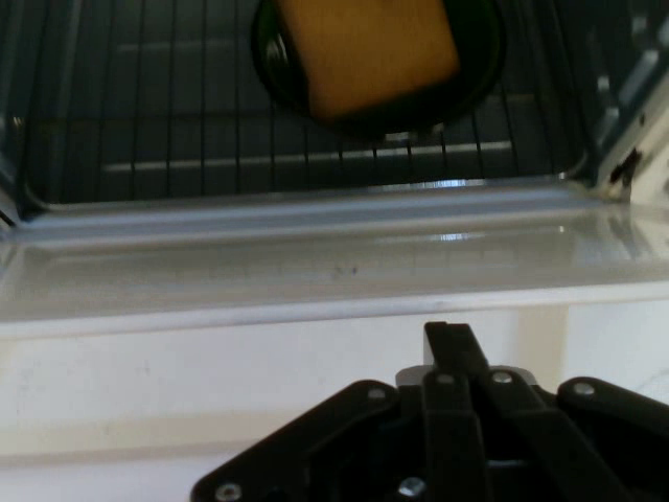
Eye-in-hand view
The camera's distance to the white handle at (261, 367) comes out to 42.2 cm.
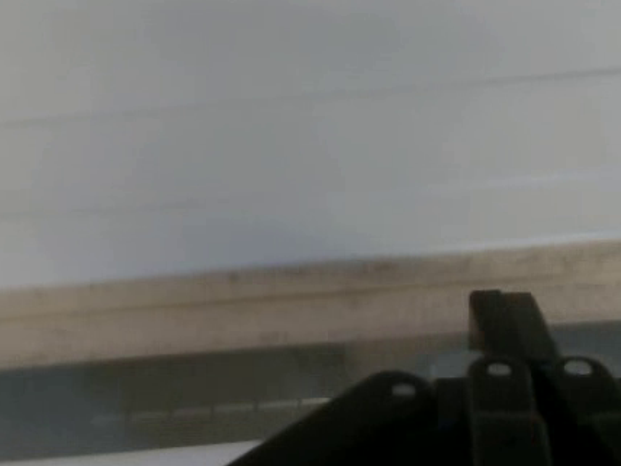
The camera's distance to pixel (234, 18) comes out to 27.2 cm.
